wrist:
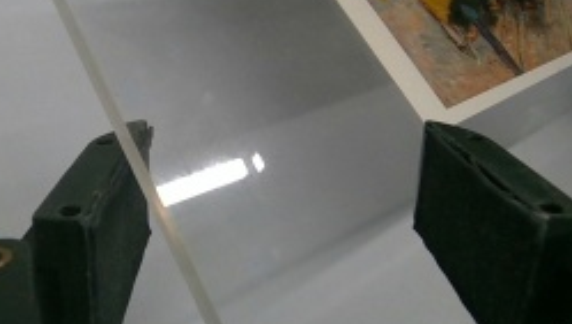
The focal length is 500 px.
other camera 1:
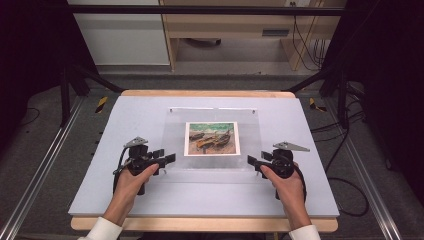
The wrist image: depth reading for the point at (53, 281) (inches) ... 2.6
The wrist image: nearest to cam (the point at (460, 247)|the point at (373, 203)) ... point at (460, 247)
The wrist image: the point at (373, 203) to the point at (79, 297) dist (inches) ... 6.0
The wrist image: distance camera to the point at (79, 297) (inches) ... 2.6
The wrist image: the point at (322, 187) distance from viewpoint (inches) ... 7.7
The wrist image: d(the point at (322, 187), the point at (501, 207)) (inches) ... 4.6
